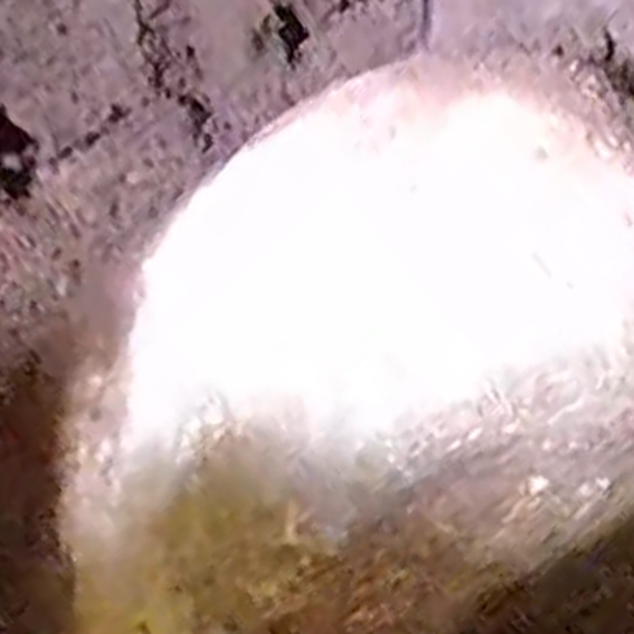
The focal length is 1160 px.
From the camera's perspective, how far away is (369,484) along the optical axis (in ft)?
1.328

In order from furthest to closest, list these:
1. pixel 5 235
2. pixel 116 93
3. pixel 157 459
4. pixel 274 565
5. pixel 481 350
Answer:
pixel 5 235
pixel 116 93
pixel 157 459
pixel 274 565
pixel 481 350

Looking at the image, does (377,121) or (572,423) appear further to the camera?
(377,121)

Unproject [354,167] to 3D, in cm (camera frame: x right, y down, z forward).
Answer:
(1.5, -5.5, 44.6)

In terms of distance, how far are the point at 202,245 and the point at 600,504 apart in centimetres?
20.2

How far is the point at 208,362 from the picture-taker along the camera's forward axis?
47.0 cm

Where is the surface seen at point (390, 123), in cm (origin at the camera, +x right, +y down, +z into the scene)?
(2.9, -7.3, 45.3)

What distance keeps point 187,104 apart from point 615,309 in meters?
0.263

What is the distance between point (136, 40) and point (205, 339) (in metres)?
0.151

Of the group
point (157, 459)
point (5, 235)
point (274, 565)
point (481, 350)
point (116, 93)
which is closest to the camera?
point (481, 350)

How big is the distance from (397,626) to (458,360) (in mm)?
135

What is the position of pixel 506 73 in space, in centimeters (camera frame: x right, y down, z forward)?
(7.2, -9.1, 44.8)

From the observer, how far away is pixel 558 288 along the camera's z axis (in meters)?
0.393

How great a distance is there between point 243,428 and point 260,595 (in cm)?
6.5

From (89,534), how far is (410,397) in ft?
0.626

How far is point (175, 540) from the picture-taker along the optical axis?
454mm

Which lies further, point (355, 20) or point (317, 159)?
point (355, 20)

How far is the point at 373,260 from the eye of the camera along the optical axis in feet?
1.379

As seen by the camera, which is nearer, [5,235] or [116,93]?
[116,93]

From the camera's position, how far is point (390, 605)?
1.497 ft

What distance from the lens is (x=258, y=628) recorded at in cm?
44.7

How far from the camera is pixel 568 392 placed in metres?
0.391

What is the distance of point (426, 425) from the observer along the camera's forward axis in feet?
1.286
